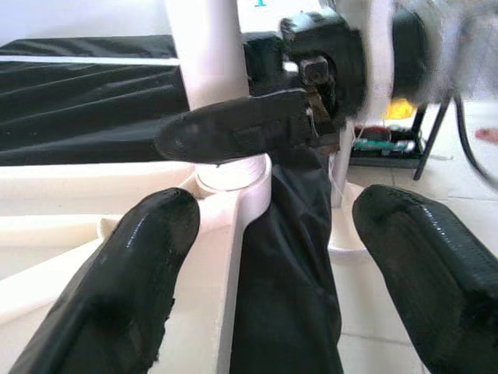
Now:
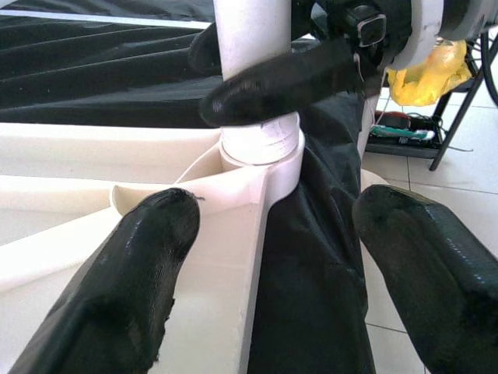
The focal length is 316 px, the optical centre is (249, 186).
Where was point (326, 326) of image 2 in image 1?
[297, 343]
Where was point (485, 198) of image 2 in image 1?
[469, 203]
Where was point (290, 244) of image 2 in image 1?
[264, 268]
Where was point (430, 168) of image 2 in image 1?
[414, 178]
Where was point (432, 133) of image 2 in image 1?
[412, 144]
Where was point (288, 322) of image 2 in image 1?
[262, 342]
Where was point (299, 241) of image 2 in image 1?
[272, 264]
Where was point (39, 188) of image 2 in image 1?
[28, 232]
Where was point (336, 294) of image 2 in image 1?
[306, 313]
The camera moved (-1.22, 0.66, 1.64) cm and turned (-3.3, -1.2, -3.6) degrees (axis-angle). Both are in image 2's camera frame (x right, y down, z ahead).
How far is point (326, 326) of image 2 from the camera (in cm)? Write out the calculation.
Same point in image 1: (297, 343)
Lens distortion: small
Without the rotation = (297, 343) rotated by (3.3, 1.2, 3.6) degrees = (293, 324)
Parallax in x = 293 - 326 = -33 px
Pixels from centre = 293 - 249 = 44 px
Depth = (focal length · move right - pixels from centre · move ahead) / parallax = (316 · (-1.22) - 44 · 1.64) / (-33) = (-385.52 - 72.16) / (-33) = -457.68 / (-33) = 13.9 cm
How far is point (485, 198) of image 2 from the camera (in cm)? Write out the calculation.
Same point in image 1: (469, 203)
Lens distortion: small
Without the rotation = (469, 203) rotated by (3.3, 1.2, 3.6) degrees = (477, 199)
Parallax in x = 477 - 485 = -8 px, too small to triangulate
Depth by eye ≈ 86.7 cm
